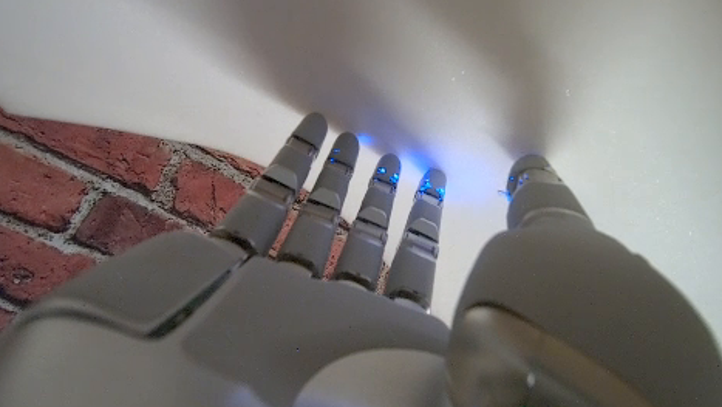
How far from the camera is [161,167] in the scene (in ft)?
1.314

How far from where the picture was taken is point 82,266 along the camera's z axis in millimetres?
385

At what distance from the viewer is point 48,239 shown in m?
0.375

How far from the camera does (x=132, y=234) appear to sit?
39.5 cm

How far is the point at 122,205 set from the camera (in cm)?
39.2

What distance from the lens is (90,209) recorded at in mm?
384

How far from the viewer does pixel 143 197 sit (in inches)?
15.61

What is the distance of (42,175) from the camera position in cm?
37.1

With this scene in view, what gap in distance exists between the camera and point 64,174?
0.376 m
